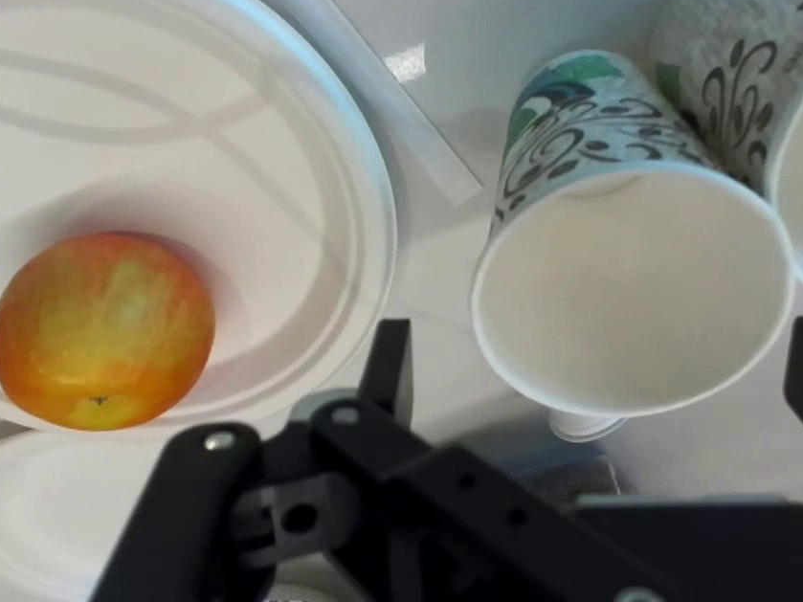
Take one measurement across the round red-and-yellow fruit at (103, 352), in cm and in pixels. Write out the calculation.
Physical size ≈ 7.8 cm
Opposite edges: (103, 233), (103, 431)
Apparent size = 431 - 233 = 198 px
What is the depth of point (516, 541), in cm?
8.1
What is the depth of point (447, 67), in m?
0.264
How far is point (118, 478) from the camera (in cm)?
36.0
